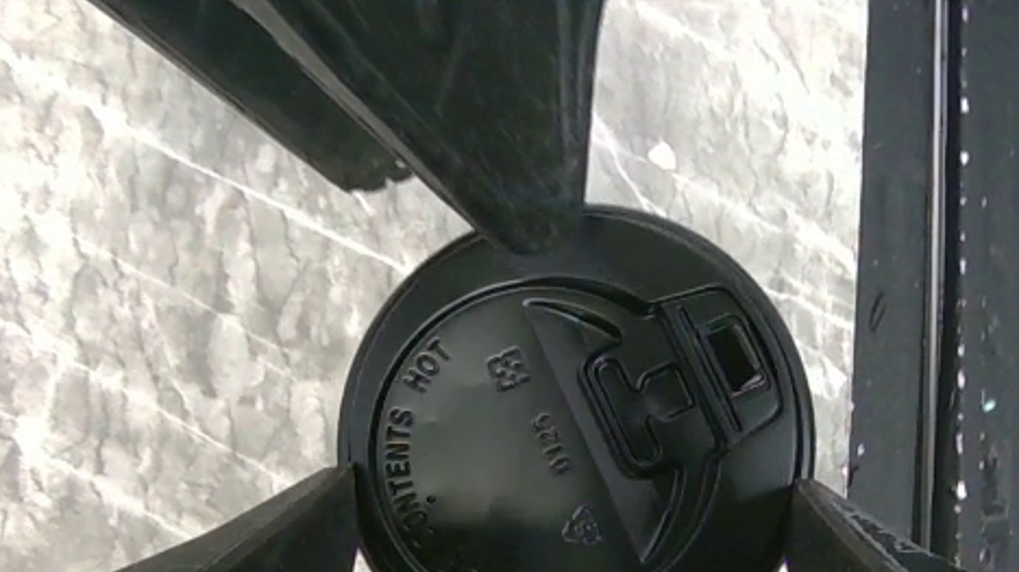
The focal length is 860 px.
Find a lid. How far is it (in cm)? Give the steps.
Pixel: (578, 423)
Edges: (360, 496), (809, 399)
Span in the image = √((809 − 360)² + (496 − 399)²) = 459 px
Real span ≈ 8.0 cm
Depth = focal length × real span ÷ span in the image = 860 × 8.0 ÷ 459 = 15.0 cm
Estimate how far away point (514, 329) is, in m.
0.150
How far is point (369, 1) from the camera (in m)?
0.089
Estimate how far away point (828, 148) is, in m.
0.307
